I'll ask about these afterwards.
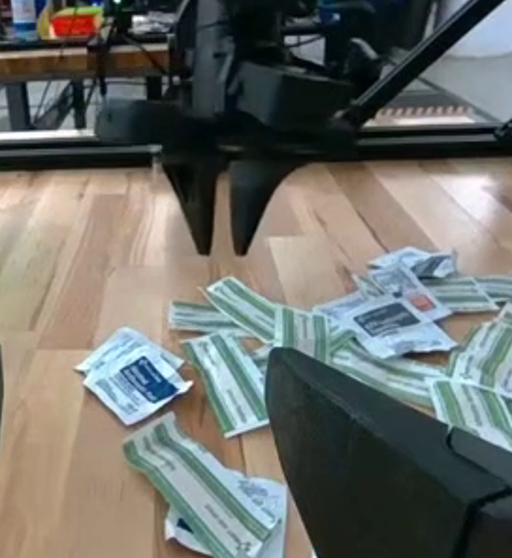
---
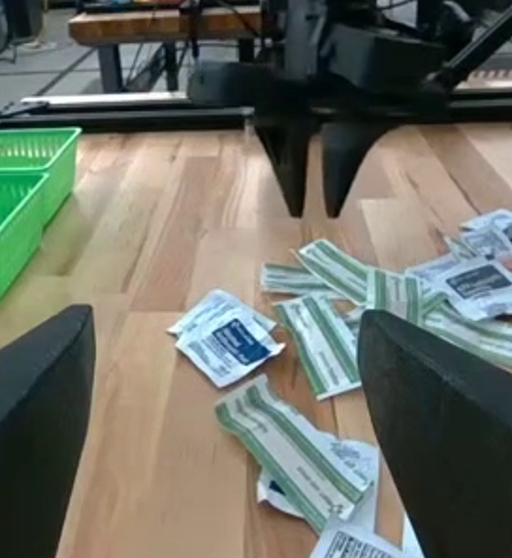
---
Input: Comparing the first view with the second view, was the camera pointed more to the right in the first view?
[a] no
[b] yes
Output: b
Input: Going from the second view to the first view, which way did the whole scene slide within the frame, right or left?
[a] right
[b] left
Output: b
